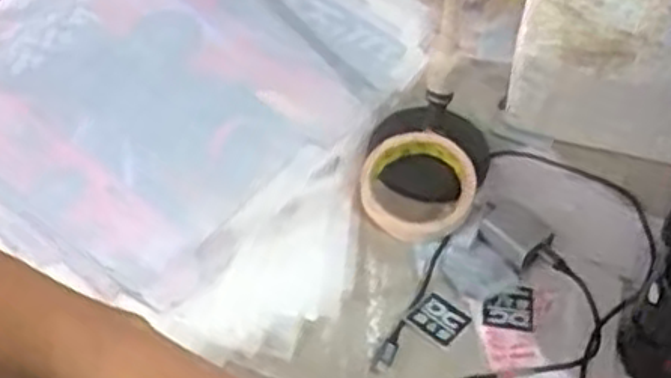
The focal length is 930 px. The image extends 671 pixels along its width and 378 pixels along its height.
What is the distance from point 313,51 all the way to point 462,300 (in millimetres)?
311

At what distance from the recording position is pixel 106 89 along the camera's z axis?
86.5cm

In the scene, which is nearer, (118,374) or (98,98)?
(118,374)

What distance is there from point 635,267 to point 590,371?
0.427ft

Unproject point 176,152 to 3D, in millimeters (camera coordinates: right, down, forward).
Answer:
(-138, -32, 811)

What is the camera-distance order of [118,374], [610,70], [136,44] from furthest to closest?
[136,44] > [610,70] > [118,374]

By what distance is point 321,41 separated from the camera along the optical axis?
935mm

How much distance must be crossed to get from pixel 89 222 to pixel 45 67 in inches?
8.27

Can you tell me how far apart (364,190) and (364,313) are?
0.120m

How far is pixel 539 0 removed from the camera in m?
0.858

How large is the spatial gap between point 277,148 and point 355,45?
0.179m

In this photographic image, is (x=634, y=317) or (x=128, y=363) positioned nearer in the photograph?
(x=128, y=363)

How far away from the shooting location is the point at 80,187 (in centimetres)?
76.8

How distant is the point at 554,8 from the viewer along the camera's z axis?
0.840 meters

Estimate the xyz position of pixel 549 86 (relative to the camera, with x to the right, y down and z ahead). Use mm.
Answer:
(195, -93, 841)

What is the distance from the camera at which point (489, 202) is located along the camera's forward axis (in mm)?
806

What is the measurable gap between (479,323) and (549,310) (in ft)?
0.185

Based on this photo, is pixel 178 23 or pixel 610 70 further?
pixel 178 23

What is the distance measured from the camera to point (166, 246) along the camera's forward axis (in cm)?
73.9

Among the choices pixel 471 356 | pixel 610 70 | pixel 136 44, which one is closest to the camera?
pixel 471 356

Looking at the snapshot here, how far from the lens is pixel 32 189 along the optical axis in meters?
0.761

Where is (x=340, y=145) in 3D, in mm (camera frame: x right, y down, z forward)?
(5, -40, 843)

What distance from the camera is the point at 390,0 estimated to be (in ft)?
3.277
